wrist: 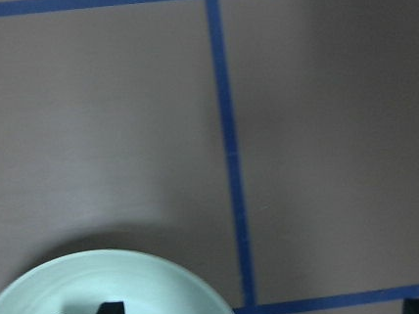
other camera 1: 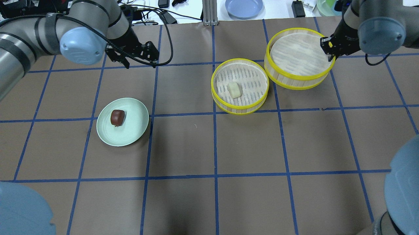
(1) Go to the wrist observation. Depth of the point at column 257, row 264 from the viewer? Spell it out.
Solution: thirty-four centimetres
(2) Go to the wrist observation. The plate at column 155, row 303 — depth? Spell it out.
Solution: thirty-four centimetres
